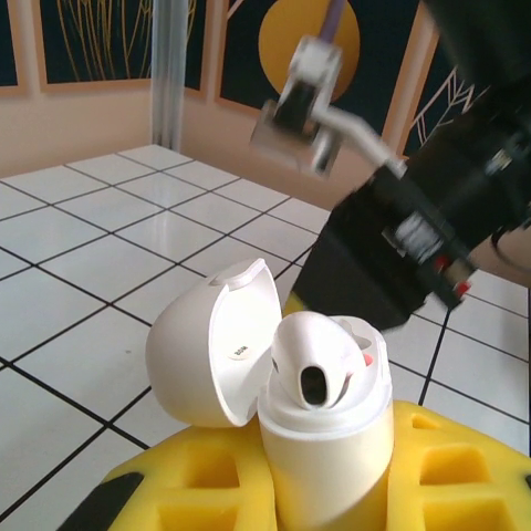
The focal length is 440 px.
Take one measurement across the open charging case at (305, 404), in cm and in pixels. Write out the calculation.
Physical size ≈ 4.1 cm
Edge pixels: (189, 291), (381, 477)
Size in pixels = √((381 − 189)² + (477 − 291)²) = 267 px
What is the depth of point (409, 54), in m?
0.650
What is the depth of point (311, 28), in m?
0.687
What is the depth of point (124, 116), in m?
0.760
